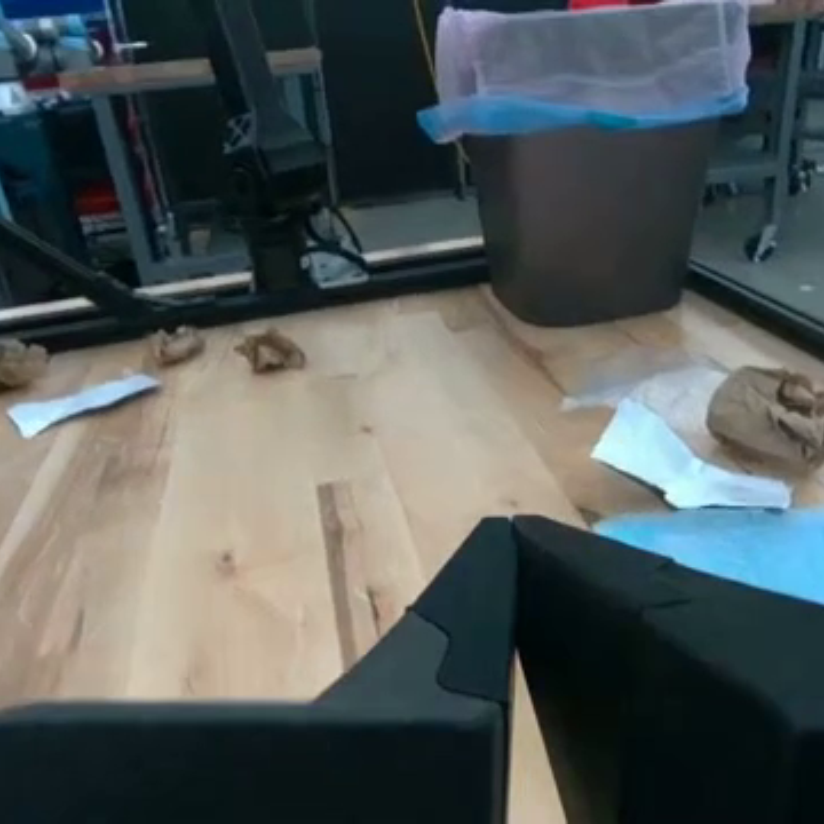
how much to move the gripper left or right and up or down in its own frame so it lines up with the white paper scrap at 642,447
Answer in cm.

10.4 to the right; 10.6 down

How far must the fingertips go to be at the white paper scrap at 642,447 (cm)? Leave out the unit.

32.5

